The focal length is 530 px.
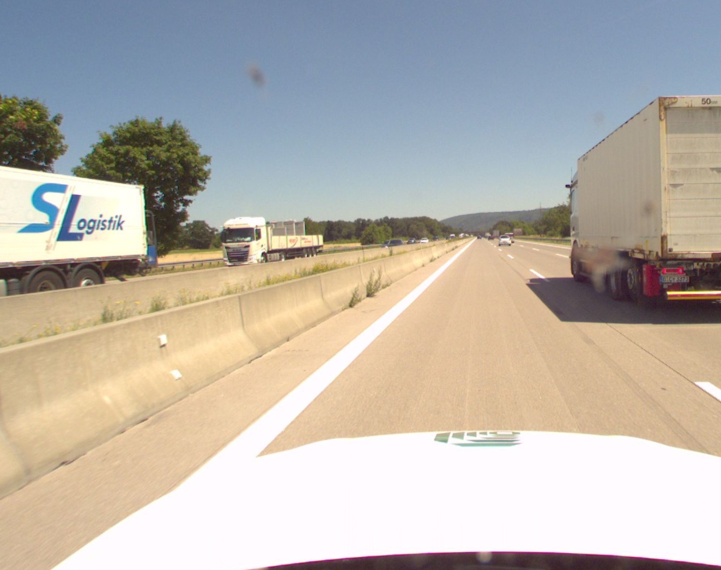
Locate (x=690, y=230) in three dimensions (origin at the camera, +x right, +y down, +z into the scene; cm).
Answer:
(482, -75, 689)

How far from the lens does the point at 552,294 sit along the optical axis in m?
12.7

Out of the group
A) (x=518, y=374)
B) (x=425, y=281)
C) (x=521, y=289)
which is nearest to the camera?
(x=518, y=374)

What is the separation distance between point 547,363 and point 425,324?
332 centimetres

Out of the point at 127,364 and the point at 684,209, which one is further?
the point at 684,209

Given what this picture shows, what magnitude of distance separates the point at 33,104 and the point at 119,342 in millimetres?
32295

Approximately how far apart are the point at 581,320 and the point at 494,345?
244 centimetres

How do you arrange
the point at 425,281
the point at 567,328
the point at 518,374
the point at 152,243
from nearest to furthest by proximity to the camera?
1. the point at 518,374
2. the point at 567,328
3. the point at 425,281
4. the point at 152,243

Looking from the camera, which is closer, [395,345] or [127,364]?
[127,364]

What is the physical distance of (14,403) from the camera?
4173mm

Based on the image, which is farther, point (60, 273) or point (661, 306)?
point (60, 273)

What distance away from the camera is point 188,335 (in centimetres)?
623

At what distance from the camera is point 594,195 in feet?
41.9

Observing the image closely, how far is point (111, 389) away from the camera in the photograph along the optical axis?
198 inches

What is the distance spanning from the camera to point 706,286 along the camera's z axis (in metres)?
7.25

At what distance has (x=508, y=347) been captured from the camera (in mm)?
7042

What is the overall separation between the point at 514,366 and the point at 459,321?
3378mm

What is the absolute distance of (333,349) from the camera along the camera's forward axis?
7.60 metres

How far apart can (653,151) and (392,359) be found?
5607mm

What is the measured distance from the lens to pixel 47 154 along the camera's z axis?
33.7 meters

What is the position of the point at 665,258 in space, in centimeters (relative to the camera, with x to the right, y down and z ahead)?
(496, -38, 778)

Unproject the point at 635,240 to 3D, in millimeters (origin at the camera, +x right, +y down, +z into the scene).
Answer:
(5270, -804, 9232)

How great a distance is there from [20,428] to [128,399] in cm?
100
